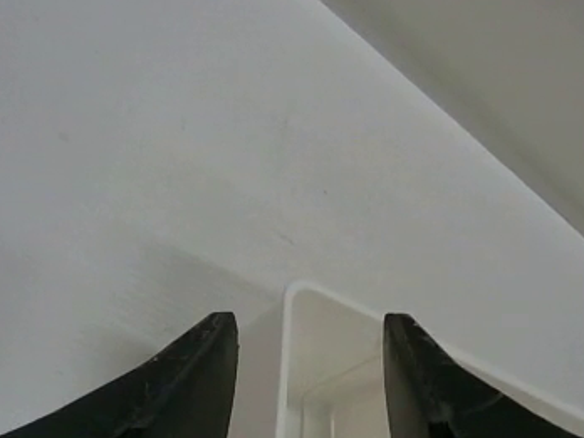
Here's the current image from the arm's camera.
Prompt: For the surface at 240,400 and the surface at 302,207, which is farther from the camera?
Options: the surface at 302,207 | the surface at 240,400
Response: the surface at 302,207

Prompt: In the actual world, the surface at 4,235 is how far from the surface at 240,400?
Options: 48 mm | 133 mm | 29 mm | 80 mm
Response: 133 mm

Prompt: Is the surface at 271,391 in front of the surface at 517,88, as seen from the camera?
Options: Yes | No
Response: Yes

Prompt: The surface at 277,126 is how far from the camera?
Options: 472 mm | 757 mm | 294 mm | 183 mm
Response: 472 mm

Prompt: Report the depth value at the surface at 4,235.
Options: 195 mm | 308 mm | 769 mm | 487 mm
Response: 308 mm

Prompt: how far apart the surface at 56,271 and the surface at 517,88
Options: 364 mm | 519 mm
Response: 519 mm

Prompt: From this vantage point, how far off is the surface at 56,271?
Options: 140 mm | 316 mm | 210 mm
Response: 316 mm

